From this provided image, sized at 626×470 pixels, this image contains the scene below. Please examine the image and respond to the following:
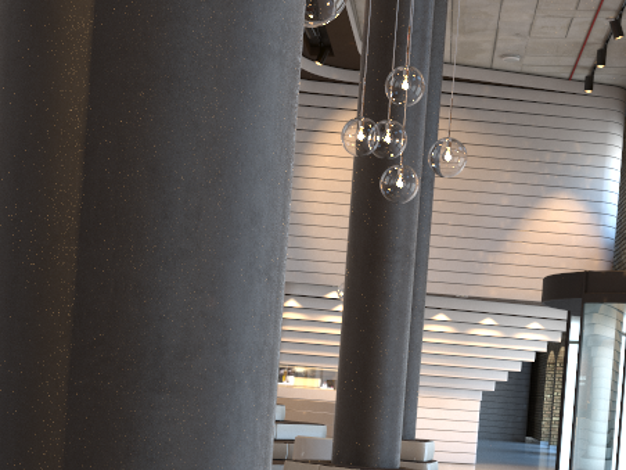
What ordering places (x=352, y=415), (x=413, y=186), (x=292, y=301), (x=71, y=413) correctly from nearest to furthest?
(x=71, y=413), (x=413, y=186), (x=352, y=415), (x=292, y=301)

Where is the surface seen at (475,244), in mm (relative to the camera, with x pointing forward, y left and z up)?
(19336, -2516, -174)

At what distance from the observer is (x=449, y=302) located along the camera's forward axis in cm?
1987

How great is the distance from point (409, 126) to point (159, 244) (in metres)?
5.53

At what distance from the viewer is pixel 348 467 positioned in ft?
20.7

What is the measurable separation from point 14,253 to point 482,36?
55.4 ft

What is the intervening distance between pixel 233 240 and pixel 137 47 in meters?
0.22

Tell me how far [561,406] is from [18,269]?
16693 millimetres

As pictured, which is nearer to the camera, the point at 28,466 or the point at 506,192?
the point at 28,466

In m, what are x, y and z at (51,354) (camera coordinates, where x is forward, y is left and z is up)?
(1.26, 0.27, -0.12)

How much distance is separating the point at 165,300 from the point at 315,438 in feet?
24.8

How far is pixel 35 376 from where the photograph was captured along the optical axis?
126 centimetres

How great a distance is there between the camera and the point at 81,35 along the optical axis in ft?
4.25

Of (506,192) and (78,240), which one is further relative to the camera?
(506,192)

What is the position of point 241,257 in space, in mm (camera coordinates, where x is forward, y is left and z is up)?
(1330, 77, -24)

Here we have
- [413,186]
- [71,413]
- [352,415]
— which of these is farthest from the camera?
[352,415]

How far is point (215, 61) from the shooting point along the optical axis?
132 cm

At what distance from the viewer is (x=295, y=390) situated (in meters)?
19.7

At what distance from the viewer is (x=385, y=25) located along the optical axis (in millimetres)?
6788

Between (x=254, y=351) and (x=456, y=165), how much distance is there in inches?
161

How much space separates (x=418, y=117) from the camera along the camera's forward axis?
22.2 ft

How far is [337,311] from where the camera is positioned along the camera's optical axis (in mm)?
19677
